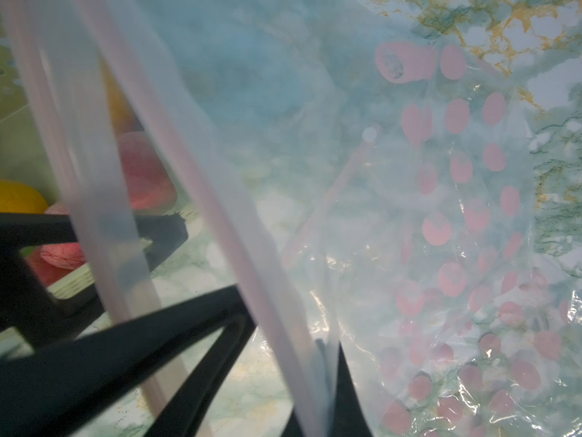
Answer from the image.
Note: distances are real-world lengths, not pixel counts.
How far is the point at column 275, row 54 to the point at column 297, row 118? 72 mm
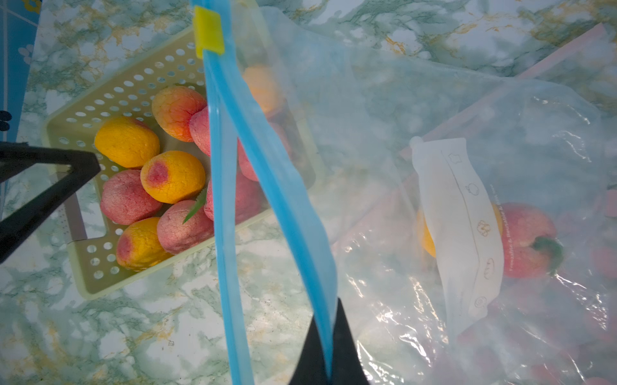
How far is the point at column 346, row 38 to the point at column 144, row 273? 361 mm
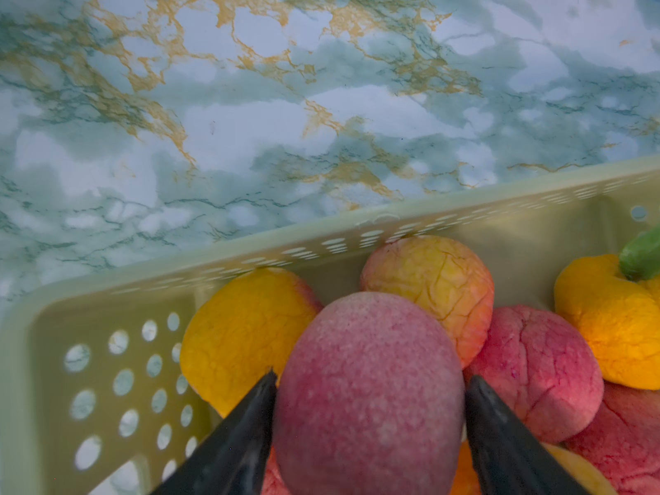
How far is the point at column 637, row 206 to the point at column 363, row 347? 191 mm
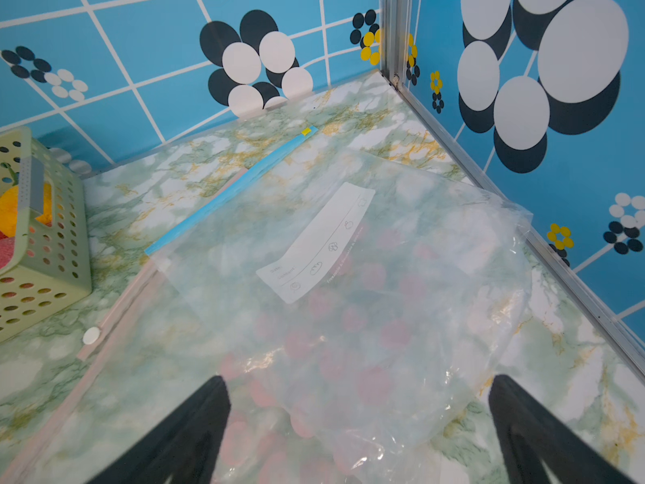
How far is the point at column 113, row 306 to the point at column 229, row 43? 367 mm
